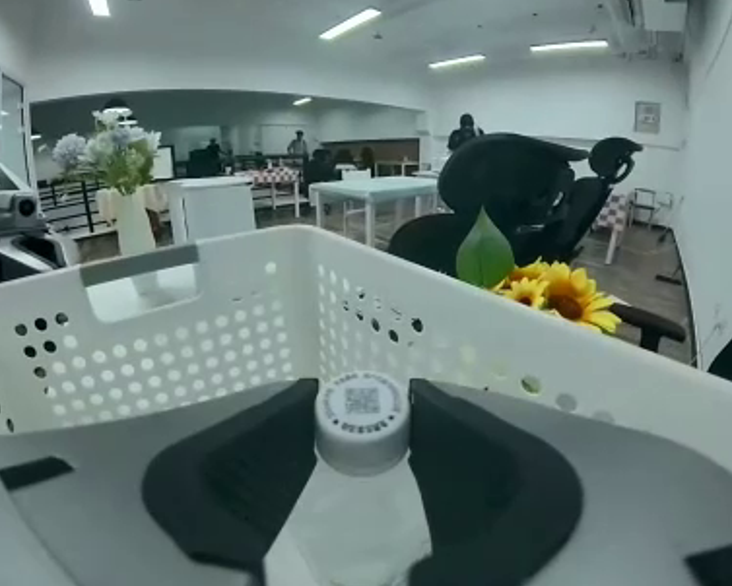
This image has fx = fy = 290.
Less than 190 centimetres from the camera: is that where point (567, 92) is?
no

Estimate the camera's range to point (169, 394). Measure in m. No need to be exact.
It's 0.20 metres away.

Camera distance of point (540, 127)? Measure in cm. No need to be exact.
Estimated at 454 centimetres.

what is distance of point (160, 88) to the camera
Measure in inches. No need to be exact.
I'd estimate 128 inches.

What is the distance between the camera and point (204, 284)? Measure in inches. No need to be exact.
8 inches.

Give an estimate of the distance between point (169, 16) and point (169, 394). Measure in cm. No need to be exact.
They're about 570 centimetres apart.

